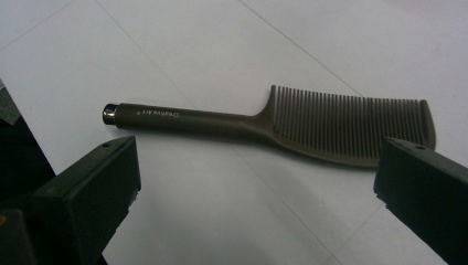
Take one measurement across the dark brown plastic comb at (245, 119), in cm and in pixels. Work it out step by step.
Real size: about 21.8 cm
Opposite edges: (106, 106), (435, 137)
Size in pixels = sqrt((435 - 106)^2 + (137 - 106)^2) = 330 px
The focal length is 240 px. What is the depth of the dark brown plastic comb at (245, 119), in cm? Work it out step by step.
Depth = focal length * real size / size in pixels = 240 * 21.8 / 330 = 15.9 cm
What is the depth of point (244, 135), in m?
0.16
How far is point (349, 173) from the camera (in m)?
0.15
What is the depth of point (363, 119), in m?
0.16
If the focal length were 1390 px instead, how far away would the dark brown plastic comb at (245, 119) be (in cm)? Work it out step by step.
Depth = focal length * real size / size in pixels = 1390 * 21.8 / 330 = 91.8 cm
